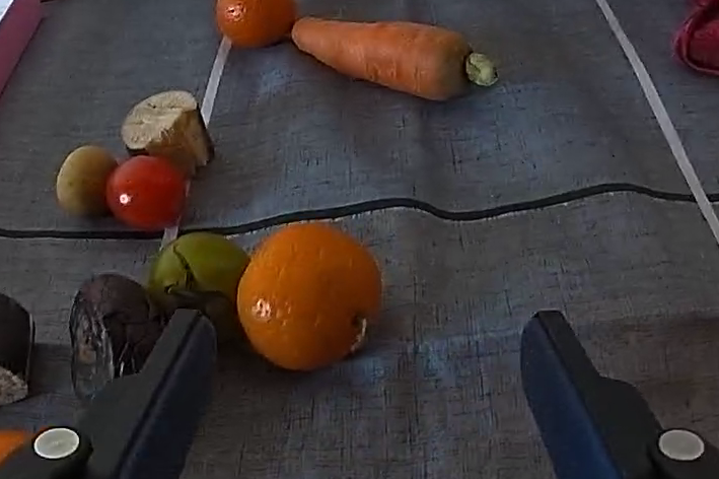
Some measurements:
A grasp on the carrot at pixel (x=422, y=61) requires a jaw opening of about 1.1 inches.
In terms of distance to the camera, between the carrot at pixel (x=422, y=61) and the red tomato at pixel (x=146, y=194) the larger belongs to the carrot.
